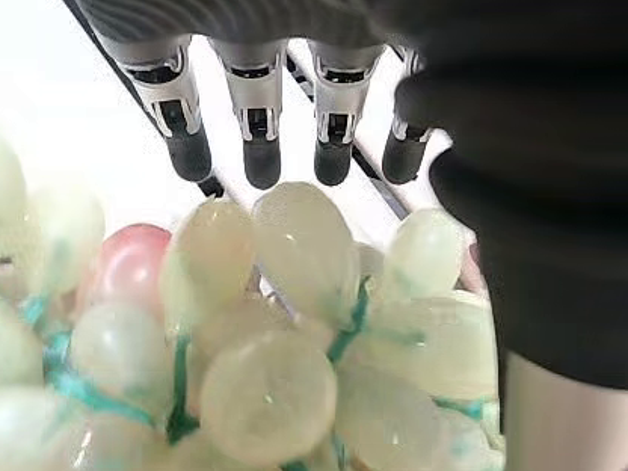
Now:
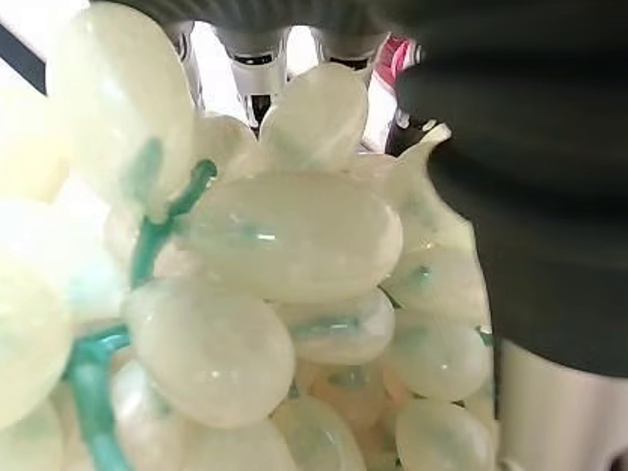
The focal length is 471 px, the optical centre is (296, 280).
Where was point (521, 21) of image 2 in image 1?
on the gripper
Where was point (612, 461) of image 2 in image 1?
on the gripper
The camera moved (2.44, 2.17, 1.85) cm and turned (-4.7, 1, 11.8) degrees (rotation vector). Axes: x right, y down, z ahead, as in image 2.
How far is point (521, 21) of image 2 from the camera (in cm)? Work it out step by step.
Match in image 1: it moves with the camera, so can't triangulate
Depth ≈ 4.5 cm
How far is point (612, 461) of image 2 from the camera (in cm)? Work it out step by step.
Match in image 1: it moves with the camera, so can't triangulate
Depth ≈ 6.2 cm
